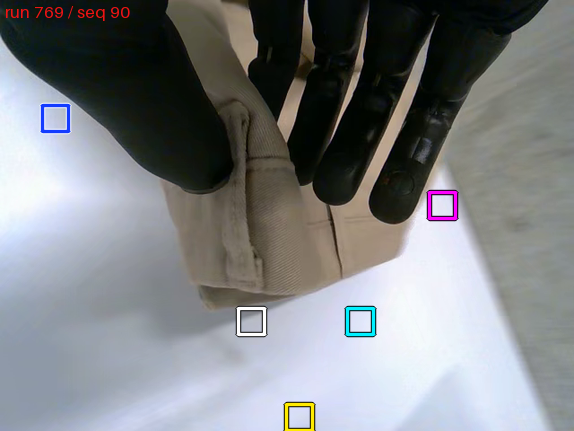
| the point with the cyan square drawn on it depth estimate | 34.5 cm |
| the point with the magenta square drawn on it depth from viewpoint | 56.6 cm |
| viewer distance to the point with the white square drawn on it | 27.0 cm |
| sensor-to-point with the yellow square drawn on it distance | 26.7 cm |
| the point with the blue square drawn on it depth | 22.9 cm |
